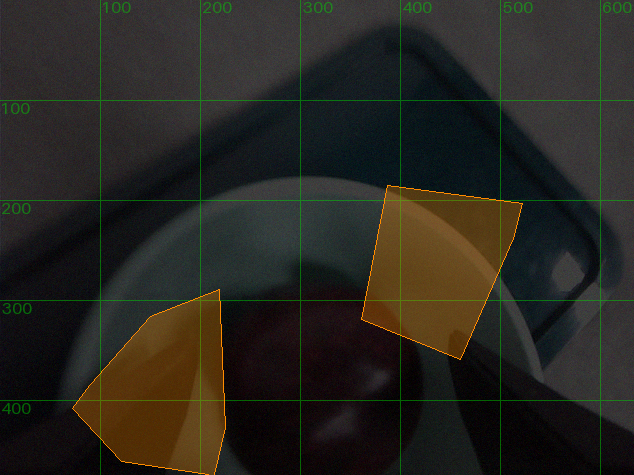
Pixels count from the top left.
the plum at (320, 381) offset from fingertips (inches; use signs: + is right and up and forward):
[-0.1, -0.1, -0.5]
